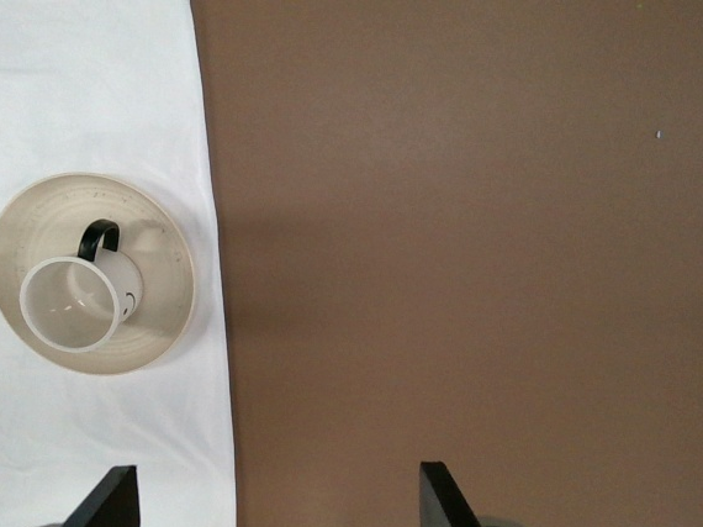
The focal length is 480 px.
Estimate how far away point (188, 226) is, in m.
0.526
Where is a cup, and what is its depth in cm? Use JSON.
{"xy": [77, 299], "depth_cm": 54.3}
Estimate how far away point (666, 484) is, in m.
0.614
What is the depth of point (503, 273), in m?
0.543
